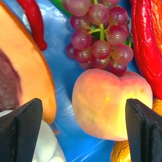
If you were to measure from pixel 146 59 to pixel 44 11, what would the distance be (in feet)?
0.38

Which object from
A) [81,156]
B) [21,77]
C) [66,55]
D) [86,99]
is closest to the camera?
[86,99]

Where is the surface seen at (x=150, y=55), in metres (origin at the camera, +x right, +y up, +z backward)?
(0.068, 0.025, -0.201)

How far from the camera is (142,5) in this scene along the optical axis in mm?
187

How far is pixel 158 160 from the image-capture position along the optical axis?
7.7cm

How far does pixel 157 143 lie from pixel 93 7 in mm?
134

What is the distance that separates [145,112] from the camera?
0.355 ft

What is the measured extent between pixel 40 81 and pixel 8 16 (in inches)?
2.53

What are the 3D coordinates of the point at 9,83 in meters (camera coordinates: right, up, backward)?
(-0.068, -0.002, -0.207)

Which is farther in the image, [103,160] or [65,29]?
[103,160]

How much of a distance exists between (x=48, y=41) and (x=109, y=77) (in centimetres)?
8.1

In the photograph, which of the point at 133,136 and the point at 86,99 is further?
the point at 86,99

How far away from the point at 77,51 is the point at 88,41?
17 mm

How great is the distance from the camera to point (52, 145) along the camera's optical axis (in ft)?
0.65

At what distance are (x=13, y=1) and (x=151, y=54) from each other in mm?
143

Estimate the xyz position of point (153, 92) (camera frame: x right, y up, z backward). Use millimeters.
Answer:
(81, -13, -228)

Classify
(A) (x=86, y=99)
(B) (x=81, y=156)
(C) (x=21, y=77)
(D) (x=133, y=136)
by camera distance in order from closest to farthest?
(D) (x=133, y=136), (A) (x=86, y=99), (C) (x=21, y=77), (B) (x=81, y=156)

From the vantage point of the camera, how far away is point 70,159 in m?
0.26

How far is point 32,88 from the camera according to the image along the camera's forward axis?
0.21 metres

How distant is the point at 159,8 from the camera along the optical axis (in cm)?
20.9

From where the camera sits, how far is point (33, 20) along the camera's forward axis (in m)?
0.20

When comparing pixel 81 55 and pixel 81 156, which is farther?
pixel 81 156

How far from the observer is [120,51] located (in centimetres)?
19.2
